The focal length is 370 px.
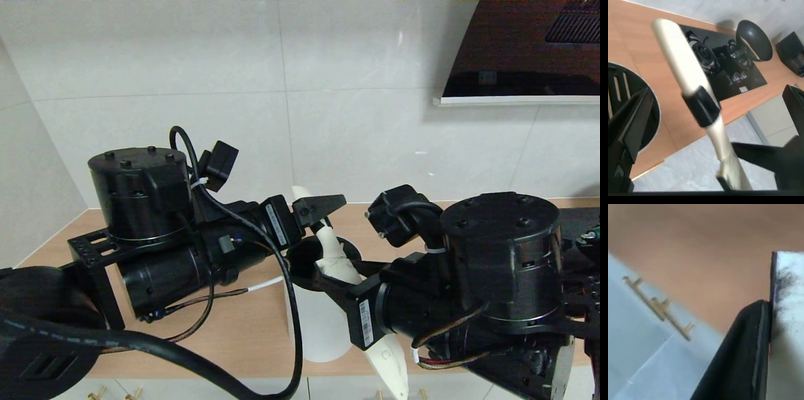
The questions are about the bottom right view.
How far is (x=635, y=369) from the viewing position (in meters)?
1.438

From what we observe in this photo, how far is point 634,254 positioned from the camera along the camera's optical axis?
0.635 metres

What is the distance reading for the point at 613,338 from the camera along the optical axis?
1.314 m

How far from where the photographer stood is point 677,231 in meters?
0.634

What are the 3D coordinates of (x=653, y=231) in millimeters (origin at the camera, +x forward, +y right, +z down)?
(653, -79, -114)

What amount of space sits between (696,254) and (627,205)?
7.96 inches

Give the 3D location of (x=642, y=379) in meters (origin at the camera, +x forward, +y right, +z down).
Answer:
(1.461, -0.225, 0.289)

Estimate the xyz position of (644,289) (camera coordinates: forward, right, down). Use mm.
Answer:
(585, -85, -18)

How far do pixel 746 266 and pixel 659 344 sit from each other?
969 mm

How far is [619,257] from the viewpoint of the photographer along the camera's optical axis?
641 millimetres

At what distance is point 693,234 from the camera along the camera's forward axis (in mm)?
616

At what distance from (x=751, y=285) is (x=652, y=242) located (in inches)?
7.92

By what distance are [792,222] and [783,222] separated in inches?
0.56

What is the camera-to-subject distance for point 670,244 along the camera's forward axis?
0.621m

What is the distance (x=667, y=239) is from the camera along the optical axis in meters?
0.631

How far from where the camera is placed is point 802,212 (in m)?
0.564
